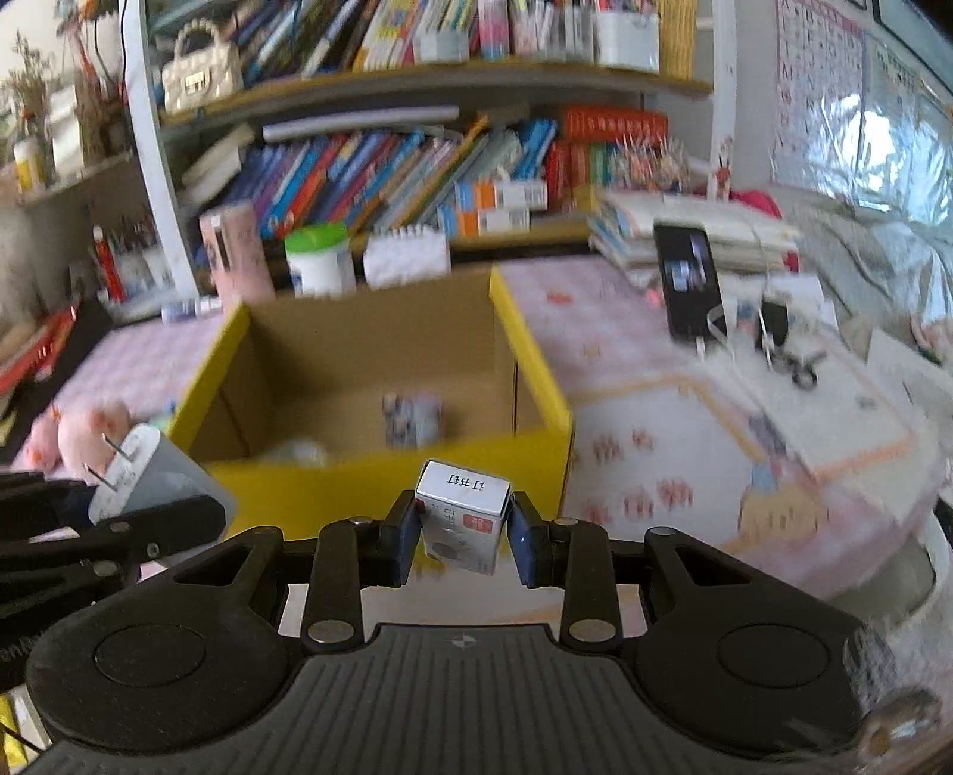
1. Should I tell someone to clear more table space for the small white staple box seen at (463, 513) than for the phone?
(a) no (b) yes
a
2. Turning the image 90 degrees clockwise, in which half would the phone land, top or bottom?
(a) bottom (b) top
a
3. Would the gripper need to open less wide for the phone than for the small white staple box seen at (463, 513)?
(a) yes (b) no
b
